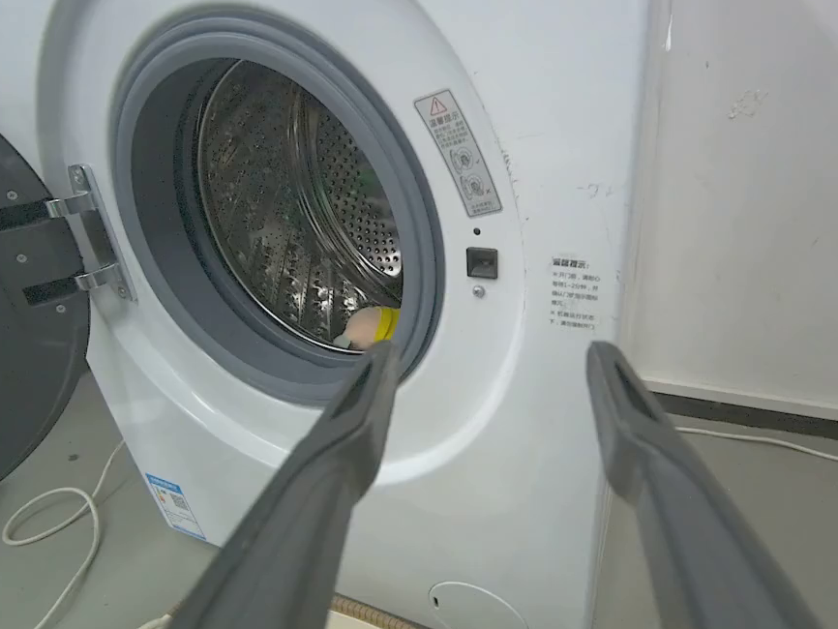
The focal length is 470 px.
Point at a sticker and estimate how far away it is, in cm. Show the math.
Pixel: (436, 105)
Opposite edges: (431, 94), (489, 213)
Size in pixels = √((489 - 431)² + (213 - 94)²) = 132 px
Actual size ≈ 8.2 cm
Depth = focal length × actual size / size in pixels = 470 × 8.2 / 132 = 29.2 cm
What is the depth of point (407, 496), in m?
0.45
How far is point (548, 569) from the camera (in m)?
0.42
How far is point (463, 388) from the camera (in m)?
0.39
